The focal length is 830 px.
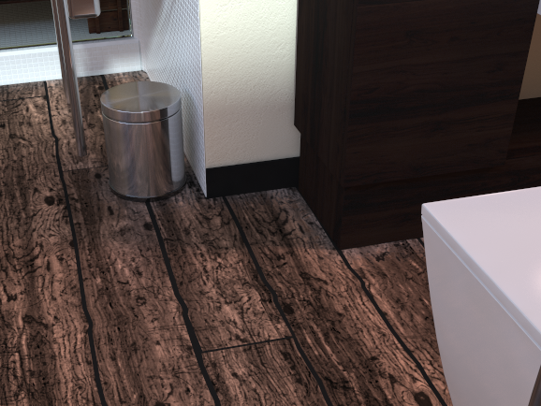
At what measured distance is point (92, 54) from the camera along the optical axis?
302 centimetres

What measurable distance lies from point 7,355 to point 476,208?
114cm

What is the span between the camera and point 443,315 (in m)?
1.05

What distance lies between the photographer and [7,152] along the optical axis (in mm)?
2516

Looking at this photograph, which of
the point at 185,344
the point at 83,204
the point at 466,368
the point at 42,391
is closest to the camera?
the point at 466,368

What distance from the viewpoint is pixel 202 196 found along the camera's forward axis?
230 centimetres

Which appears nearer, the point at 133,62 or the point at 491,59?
the point at 491,59

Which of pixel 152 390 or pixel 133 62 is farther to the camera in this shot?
pixel 133 62

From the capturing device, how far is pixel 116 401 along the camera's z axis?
1627 mm

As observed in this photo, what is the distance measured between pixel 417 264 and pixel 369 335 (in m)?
0.30

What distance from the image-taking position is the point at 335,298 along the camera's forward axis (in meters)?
1.92

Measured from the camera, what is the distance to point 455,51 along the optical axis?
1.81m

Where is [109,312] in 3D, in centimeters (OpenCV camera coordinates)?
(-36, 25, 186)

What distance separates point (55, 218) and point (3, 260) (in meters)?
0.22

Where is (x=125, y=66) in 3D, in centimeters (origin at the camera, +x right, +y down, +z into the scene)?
(-54, -51, 309)

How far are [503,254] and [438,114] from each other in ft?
3.43

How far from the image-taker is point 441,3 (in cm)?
174

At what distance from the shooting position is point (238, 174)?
2.27m

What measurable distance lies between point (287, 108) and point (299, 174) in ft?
0.65

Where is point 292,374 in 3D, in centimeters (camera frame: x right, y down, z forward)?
(4, 35, 170)

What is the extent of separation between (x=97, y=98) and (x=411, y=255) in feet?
4.42

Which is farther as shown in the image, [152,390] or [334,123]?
[334,123]

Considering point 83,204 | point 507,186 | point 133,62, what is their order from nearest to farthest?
1. point 507,186
2. point 83,204
3. point 133,62
